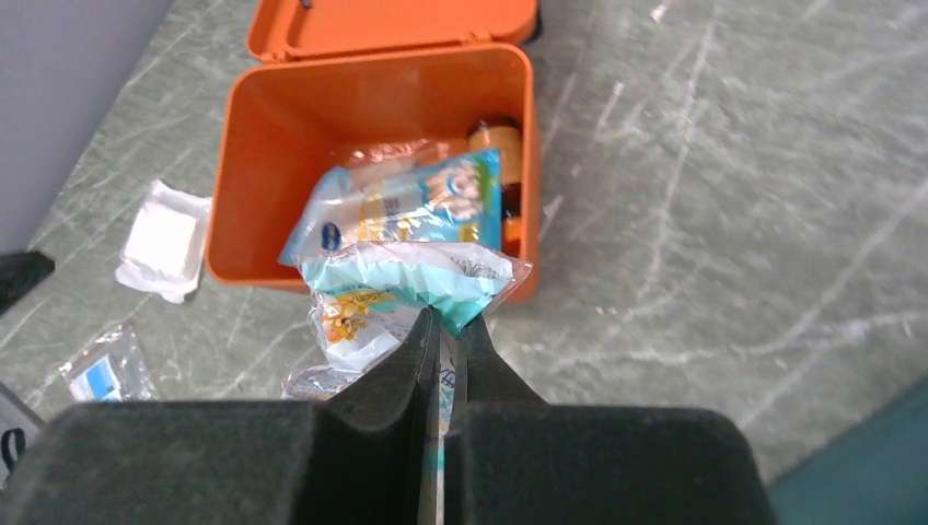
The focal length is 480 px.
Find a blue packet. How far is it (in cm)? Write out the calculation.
Position in the image: (436, 202)
Endpoints: (302, 214), (500, 199)
Size in the image = sqrt((500 - 302)^2 + (214 - 199)^2) = 199 px
Real size ≈ 15.7 cm
Distance = focal length * real size / size in the image = 480 * 15.7 / 199 = 37.9 cm
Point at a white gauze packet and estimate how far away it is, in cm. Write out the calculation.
Position in the image: (159, 268)
Endpoints: (151, 291), (185, 193)
Size in the image = sqrt((185 - 151)^2 + (291 - 193)^2) = 104 px
Real size ≈ 10.4 cm
Distance = focal length * real size / size in the image = 480 * 10.4 / 104 = 48.0 cm
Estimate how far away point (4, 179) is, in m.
0.510
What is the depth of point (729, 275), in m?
0.358
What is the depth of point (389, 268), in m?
0.137
